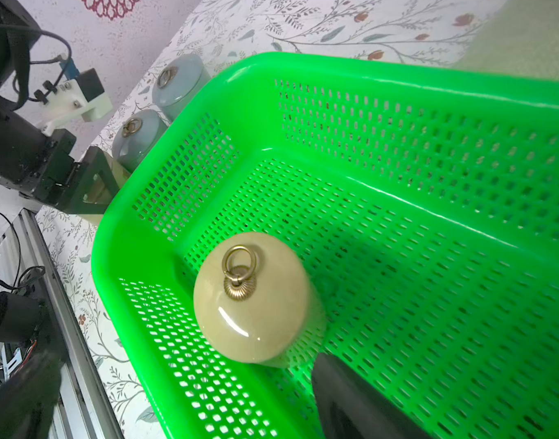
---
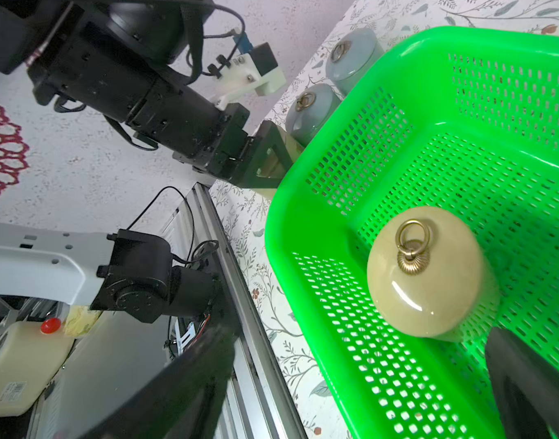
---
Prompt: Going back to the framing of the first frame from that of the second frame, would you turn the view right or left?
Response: right

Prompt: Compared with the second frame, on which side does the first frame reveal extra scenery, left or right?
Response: right

